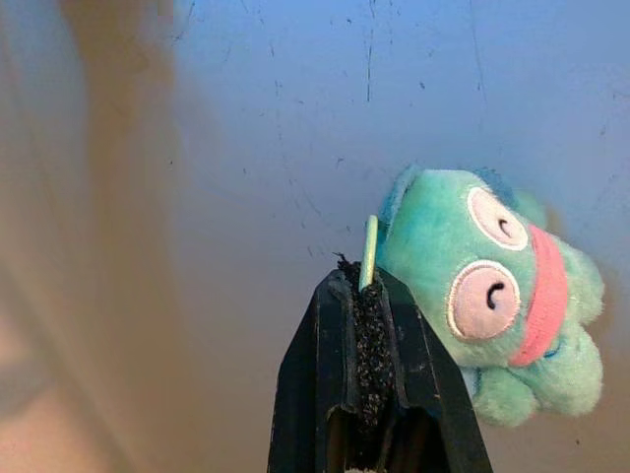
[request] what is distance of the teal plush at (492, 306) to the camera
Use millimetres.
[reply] Approximately 108 millimetres.
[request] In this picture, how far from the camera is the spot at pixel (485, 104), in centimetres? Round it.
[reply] Somewhere near 16 centimetres.
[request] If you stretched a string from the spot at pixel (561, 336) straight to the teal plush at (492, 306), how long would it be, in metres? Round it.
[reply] Around 0.03 metres.
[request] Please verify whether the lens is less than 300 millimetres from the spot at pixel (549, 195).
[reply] Yes.
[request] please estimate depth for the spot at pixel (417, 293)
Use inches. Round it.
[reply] 4 inches, roughly.
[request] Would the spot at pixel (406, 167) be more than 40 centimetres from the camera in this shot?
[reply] No.
